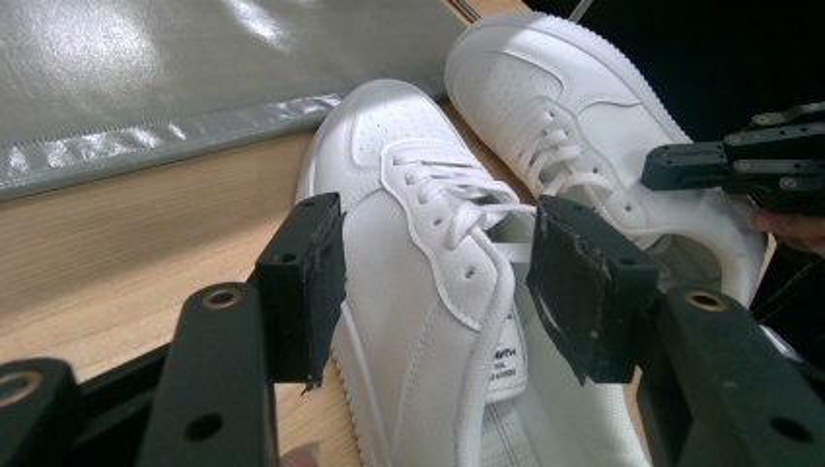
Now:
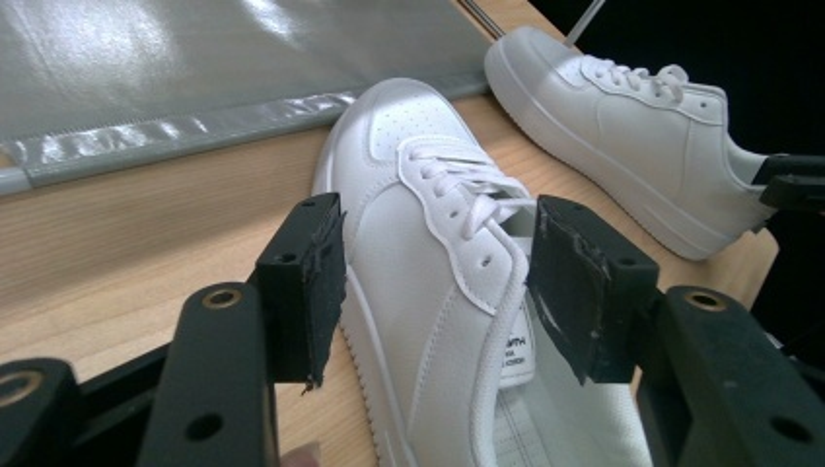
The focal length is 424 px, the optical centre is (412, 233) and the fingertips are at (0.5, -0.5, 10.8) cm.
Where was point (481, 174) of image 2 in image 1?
[467, 178]
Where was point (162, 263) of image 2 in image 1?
[136, 278]
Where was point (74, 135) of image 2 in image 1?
[43, 145]
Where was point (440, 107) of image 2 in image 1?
[427, 109]
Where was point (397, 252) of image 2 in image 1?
[379, 262]
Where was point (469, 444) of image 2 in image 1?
[455, 465]
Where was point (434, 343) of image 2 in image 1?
[418, 359]
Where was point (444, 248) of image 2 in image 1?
[427, 258]
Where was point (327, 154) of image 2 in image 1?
[310, 160]
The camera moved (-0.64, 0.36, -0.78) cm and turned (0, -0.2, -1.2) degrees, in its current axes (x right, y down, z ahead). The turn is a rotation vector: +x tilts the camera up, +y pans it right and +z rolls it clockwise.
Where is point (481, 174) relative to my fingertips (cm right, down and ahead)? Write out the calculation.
Same point in image 1: (467, 178)
Lens distortion: small
Corrected for the turn = (467, 178) rotated by (0, 0.2, 1.2) degrees = (470, 179)
Parallax in x = 470 - 481 = -11 px
Pixels from centre = 470 - 412 = 58 px
Depth = (focal length * move right - pixels from centre * move ahead) / parallax = (424 * (-0.64) - 58 * (-0.78)) / (-11) = (-271.36 - (-45.24)) / (-11) = -226.12 / (-11) = 20.6 cm
Right of the camera = (x - centre x) * depth / focal length = (481 - 412) * 20.6 / 424 = 3.4 cm
Down from the camera = (y - centre y) * depth / focal length = (174 - 233) * 20.6 / 424 = -2.9 cm
Offset = (right, down, depth) - fingertips = (3.4, -2.9, 20.6) - (0.5, -0.5, 10.8) = (2.9, -2.4, 9.8) cm
If I closed now, would that point be between the fingertips? no
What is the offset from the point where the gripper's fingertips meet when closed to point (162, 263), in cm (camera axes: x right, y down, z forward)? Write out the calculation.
Same point in image 1: (136, 278)
Lens distortion: small
Corrected for the turn = (136, 278) rotated by (0, 0.2, 1.2) degrees = (137, 272)
Parallax in x = 137 - 162 = -25 px
Pixels from centre = 137 - 412 = -275 px
Depth = (focal length * move right - pixels from centre * move ahead) / parallax = (424 * (-0.64) - (-275) * (-0.78)) / (-25) = (-271.36 - 214.5) / (-25) = -485.86 / (-25) = 19.4 cm
Right of the camera: about -11.6 cm
Down from the camera: about 1.4 cm
Offset = (right, down, depth) - fingertips = (-11.6, 1.4, 19.4) - (0.5, -0.5, 10.8) = (-12.1, 1.9, 8.6) cm
If I closed now, would that point be between the fingertips? no
